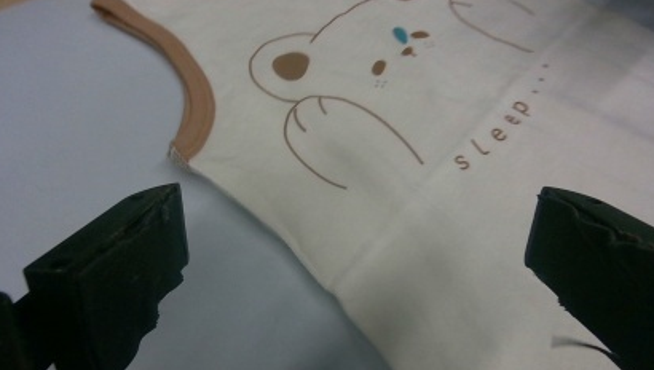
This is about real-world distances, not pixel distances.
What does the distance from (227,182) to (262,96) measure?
5.6 centimetres

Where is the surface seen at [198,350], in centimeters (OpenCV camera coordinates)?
(-4.7, 6.0, 12.6)

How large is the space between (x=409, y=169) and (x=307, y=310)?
0.081 meters

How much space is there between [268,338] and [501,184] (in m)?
0.126

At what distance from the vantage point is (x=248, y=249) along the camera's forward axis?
14.6cm

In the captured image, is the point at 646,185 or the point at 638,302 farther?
the point at 646,185

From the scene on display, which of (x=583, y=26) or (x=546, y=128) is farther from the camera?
(x=583, y=26)

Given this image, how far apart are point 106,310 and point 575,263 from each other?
9.2 centimetres

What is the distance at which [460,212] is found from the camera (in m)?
0.157

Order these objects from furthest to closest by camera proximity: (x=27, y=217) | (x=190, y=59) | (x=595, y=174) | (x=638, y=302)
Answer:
(x=190, y=59) → (x=595, y=174) → (x=27, y=217) → (x=638, y=302)

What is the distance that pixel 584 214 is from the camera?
7.3cm

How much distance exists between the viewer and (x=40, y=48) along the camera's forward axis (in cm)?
20.2

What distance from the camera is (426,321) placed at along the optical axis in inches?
5.24

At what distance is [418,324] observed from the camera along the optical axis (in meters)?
0.132

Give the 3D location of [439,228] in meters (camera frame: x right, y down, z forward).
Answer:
(0.049, 0.019, 0.153)

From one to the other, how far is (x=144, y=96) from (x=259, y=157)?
7.7 cm

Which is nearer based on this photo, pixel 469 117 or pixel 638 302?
pixel 638 302

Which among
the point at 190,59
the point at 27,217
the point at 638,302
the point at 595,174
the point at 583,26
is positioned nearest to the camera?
the point at 638,302

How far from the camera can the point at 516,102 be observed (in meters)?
0.193

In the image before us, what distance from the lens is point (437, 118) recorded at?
18.5 cm

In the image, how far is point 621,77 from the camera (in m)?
0.207

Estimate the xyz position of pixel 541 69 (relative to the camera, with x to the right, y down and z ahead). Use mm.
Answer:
(129, -70, 208)

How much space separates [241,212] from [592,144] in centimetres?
18.2
